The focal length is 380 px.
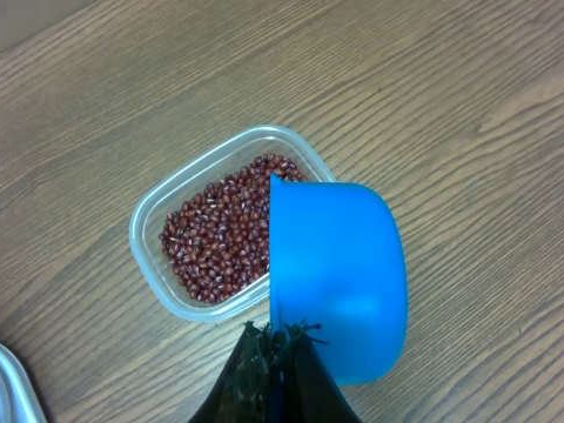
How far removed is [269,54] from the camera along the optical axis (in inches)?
16.15

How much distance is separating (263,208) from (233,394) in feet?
0.844

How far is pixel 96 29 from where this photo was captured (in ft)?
1.409

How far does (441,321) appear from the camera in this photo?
13.08 inches

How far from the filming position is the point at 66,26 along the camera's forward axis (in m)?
0.433

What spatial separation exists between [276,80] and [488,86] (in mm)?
219

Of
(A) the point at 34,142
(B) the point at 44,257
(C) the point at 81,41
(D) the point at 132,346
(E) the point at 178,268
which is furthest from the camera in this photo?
(C) the point at 81,41

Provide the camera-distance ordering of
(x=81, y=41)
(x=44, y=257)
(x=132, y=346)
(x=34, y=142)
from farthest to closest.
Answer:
(x=81, y=41) > (x=34, y=142) > (x=44, y=257) > (x=132, y=346)

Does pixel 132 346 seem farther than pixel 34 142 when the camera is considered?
No

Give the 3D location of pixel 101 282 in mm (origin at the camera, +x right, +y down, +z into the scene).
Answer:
(-168, 66, 356)

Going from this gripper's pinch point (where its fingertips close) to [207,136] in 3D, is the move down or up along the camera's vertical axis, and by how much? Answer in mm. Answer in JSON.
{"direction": "up", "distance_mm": 110}

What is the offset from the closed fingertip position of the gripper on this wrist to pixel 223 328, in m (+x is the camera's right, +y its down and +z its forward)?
(-0.052, 0.070, 0.245)

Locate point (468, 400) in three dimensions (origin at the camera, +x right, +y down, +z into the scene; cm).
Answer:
(15.6, 15.8, 31.5)

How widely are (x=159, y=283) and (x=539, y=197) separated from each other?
1.146 feet

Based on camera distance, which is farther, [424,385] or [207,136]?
[207,136]

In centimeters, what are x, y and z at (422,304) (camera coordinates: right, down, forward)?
(12.5, 8.3, 33.6)

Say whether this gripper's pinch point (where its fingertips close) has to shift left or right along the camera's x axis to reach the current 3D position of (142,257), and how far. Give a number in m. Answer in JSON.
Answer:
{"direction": "left", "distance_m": 0.104}

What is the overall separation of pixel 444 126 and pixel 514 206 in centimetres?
10.1

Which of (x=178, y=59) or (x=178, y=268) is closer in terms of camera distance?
(x=178, y=268)

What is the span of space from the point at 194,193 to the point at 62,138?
18.1cm

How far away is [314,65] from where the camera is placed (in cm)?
40.5

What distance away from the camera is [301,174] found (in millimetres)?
327

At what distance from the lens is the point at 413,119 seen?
38.3 centimetres

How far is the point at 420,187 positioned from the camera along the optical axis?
1.195 ft

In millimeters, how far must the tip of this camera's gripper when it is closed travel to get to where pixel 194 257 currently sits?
227

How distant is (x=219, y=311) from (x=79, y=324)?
16.1 cm

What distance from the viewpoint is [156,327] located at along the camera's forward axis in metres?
0.343
